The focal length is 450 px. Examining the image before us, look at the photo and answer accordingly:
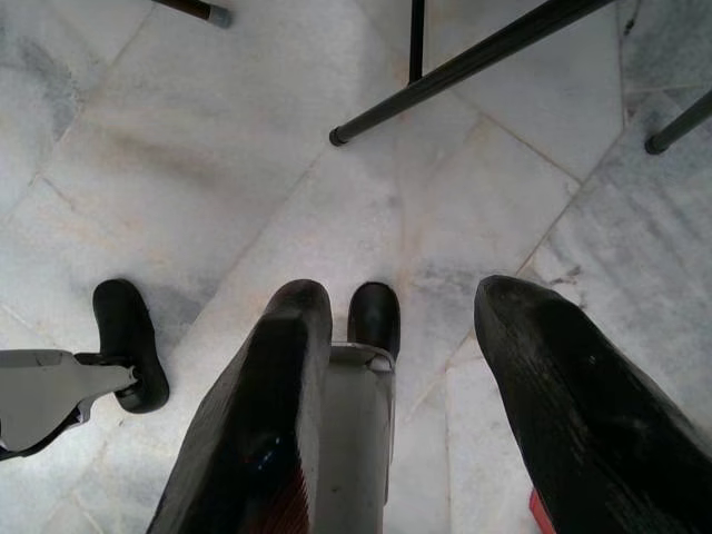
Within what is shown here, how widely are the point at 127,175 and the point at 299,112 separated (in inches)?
10.67

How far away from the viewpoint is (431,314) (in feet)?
2.093

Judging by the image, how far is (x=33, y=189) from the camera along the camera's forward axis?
2.192 feet

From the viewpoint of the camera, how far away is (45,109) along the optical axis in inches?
26.22

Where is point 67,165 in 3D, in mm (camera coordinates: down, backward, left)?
(-149, -664, 432)

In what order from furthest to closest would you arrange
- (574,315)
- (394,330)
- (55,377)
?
(394,330), (55,377), (574,315)

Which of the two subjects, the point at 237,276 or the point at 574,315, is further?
the point at 237,276

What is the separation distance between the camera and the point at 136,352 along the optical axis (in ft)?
2.035

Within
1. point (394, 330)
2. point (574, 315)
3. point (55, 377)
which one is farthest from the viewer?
point (394, 330)

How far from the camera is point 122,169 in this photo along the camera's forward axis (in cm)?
65.9

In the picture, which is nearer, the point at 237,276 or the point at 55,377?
the point at 55,377

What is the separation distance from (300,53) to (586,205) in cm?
45.9

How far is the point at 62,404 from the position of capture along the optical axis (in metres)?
0.444

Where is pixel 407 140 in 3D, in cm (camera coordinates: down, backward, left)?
(-17.5, -63.4, -7.2)

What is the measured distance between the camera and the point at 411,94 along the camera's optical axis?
0.424 m

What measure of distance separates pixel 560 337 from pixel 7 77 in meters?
0.870

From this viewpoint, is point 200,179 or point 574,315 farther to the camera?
point 200,179

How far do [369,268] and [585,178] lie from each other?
329 mm

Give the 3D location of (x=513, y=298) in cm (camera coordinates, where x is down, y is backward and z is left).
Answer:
(0.6, -8.5, -3.0)

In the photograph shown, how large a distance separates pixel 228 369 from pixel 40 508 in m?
0.836

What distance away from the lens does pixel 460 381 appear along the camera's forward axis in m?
0.638

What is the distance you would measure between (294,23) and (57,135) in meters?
0.389

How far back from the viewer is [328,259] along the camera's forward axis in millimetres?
643
